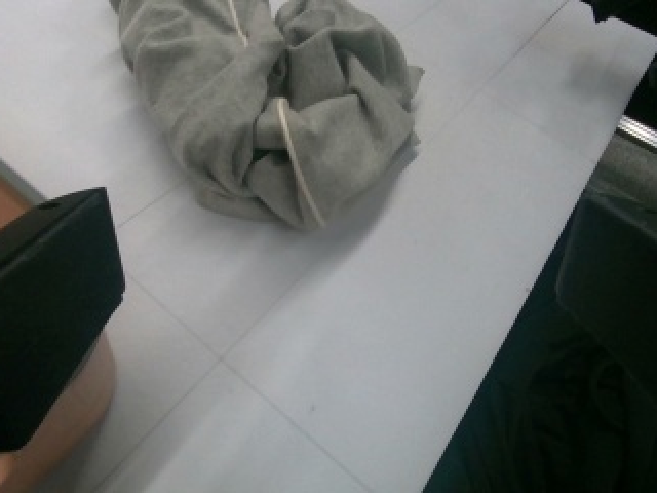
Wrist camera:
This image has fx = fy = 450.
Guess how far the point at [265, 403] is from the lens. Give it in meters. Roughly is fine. It's roughly 0.20m from the lens.
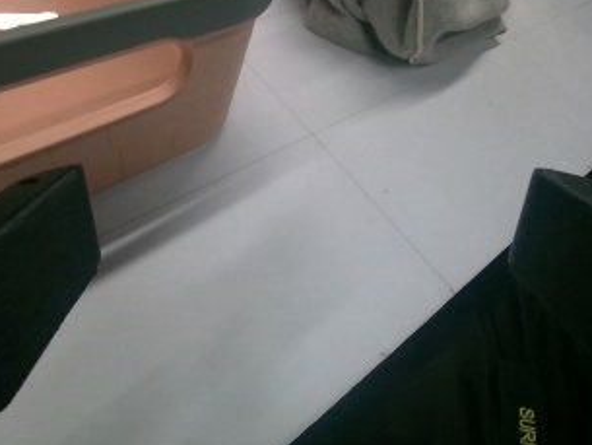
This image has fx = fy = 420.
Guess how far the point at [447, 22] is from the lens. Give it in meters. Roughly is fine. It's roughly 0.24m from the lens.
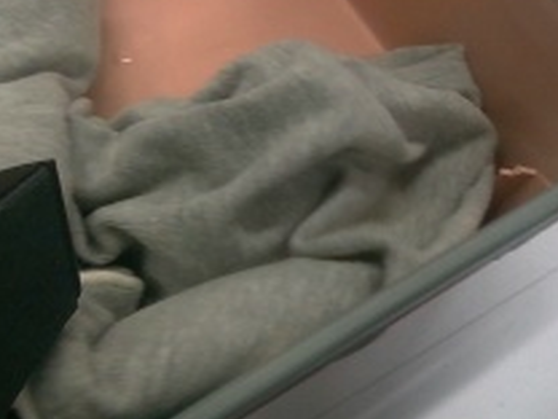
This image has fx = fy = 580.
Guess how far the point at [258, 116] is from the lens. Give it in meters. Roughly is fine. It's roughly 0.13m from the lens.
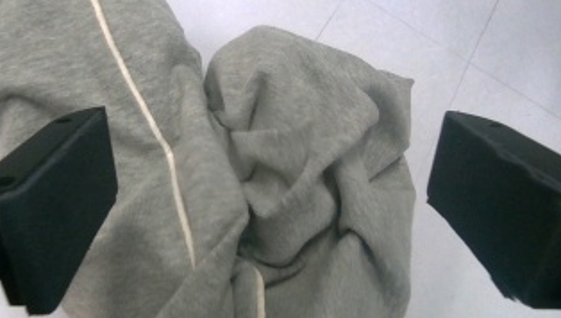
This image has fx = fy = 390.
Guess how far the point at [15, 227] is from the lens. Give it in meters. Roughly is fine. It's roughly 0.06m from the lens.
